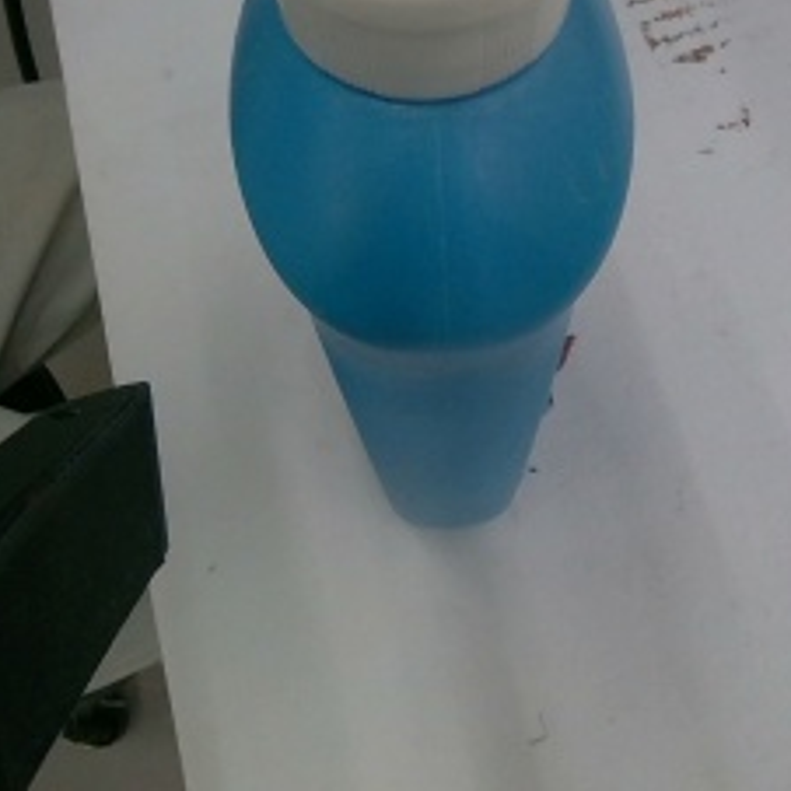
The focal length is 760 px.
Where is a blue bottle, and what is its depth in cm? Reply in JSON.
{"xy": [439, 267], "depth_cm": 8.9}
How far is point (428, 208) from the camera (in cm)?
8.5
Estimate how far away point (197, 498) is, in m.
0.24
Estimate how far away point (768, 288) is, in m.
0.26
